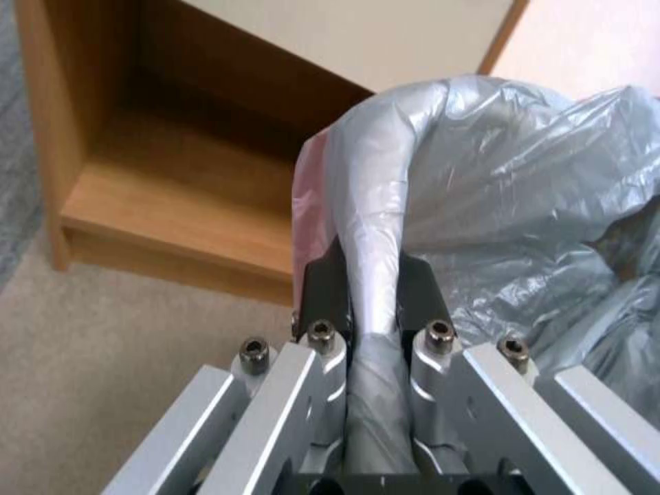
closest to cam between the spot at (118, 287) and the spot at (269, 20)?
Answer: The spot at (269, 20) is in front.
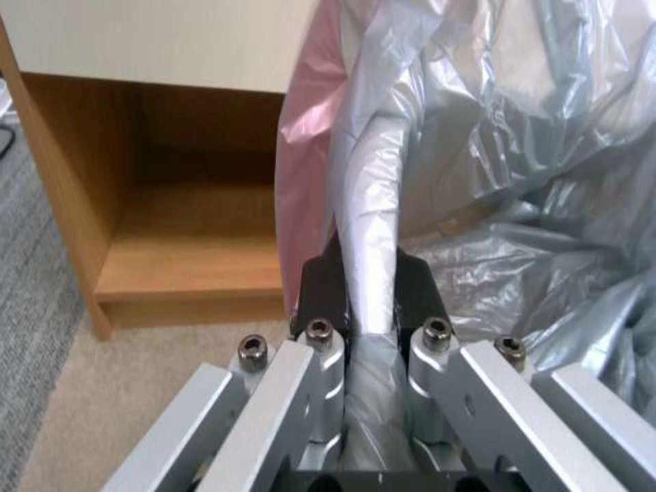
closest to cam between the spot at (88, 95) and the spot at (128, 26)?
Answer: The spot at (128, 26) is in front.
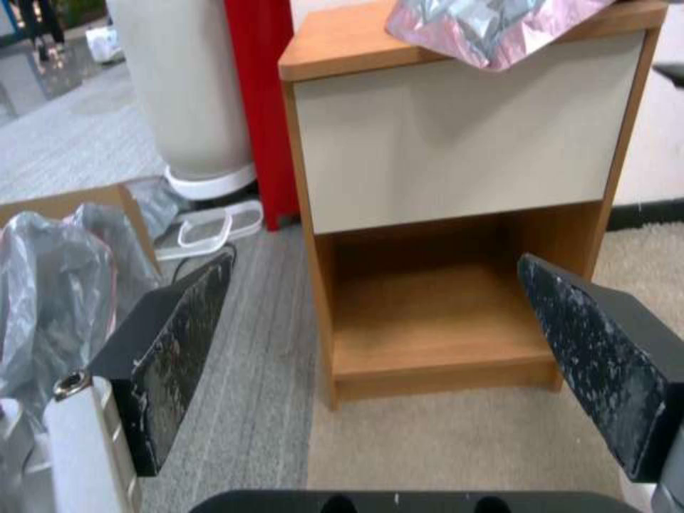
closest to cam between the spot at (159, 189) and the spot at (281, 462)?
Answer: The spot at (281, 462) is in front.
